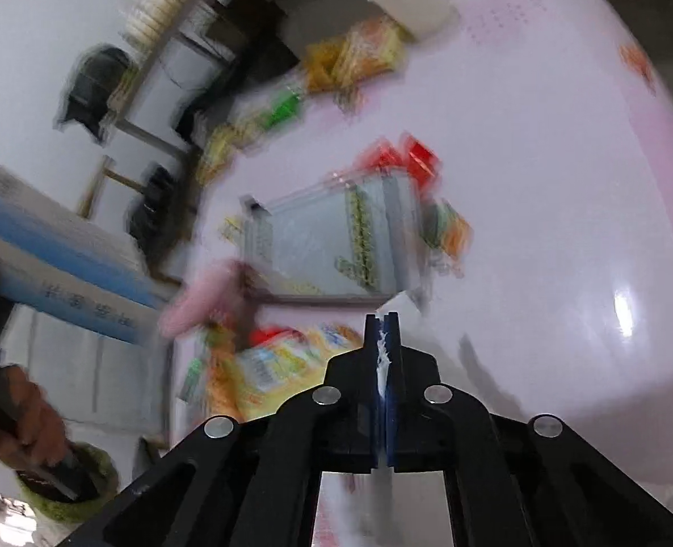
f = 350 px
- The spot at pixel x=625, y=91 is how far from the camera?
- The depth is 13.9 cm.
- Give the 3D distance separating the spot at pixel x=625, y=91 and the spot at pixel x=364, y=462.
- Best guess: 24.2 cm.
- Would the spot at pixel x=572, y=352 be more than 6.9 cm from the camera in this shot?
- Yes
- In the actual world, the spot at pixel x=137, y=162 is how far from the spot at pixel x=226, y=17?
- Best guess: 76.4 cm.
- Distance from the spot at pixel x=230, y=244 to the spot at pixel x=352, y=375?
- Just about 36.8 cm.
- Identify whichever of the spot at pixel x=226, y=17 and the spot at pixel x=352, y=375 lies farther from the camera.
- I'd go with the spot at pixel x=226, y=17.
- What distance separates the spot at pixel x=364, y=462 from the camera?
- I'd say 6.9 cm.
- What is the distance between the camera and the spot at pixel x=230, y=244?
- Looks like 42.7 cm.
